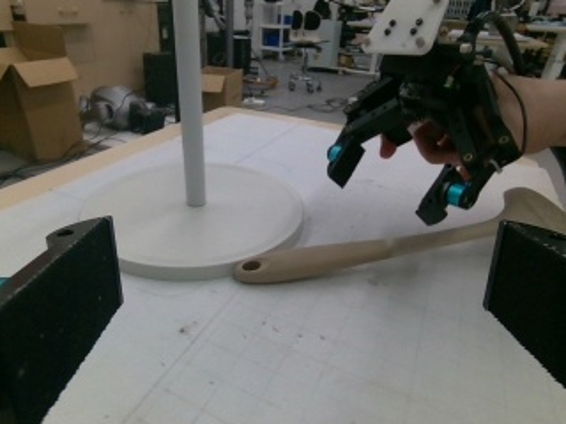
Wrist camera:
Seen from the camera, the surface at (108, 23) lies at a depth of 2.749 meters.
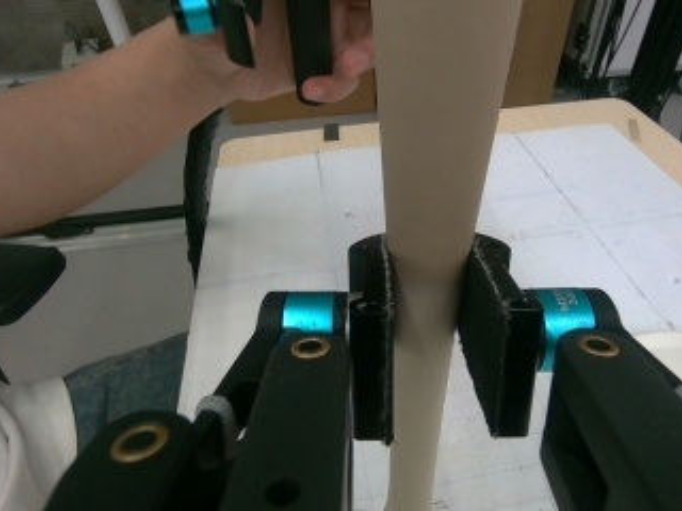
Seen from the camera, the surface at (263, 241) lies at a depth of 0.463 meters.
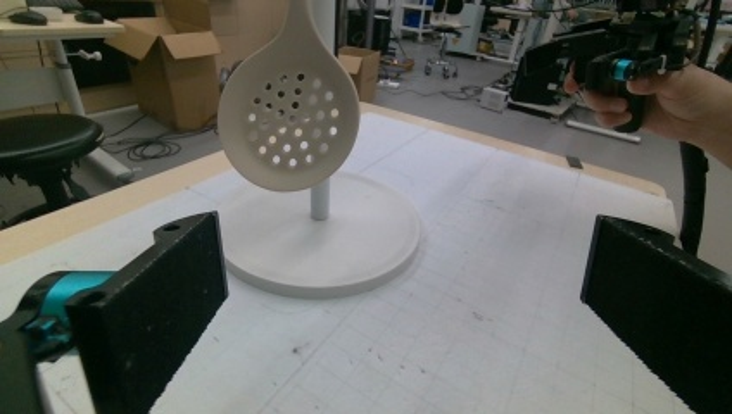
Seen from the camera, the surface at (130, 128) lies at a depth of 2.100 meters.
